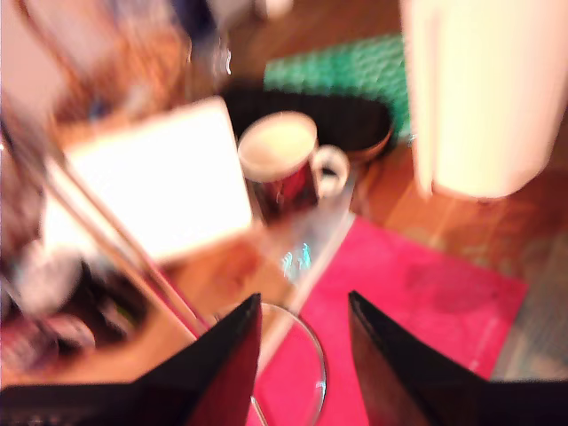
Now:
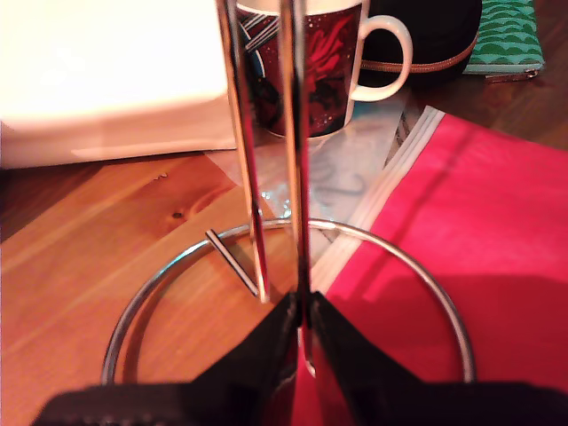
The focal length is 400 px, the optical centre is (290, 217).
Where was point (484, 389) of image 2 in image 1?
on the gripper
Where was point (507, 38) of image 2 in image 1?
hidden
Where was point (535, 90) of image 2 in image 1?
hidden
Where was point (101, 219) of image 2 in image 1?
[199, 291]
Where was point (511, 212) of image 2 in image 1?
[411, 253]
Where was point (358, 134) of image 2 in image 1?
[329, 208]
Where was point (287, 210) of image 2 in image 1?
[295, 270]
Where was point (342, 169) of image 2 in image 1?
[322, 235]
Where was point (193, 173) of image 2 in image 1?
[239, 251]
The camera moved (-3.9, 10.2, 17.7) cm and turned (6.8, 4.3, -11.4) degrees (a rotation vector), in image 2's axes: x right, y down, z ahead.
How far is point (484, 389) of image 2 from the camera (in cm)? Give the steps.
Same point in image 1: it moves with the camera, so can't triangulate
Depth ≈ 5.6 cm
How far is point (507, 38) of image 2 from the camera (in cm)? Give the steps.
Same point in image 1: hidden, so can't triangulate
Depth ≈ 32.2 cm
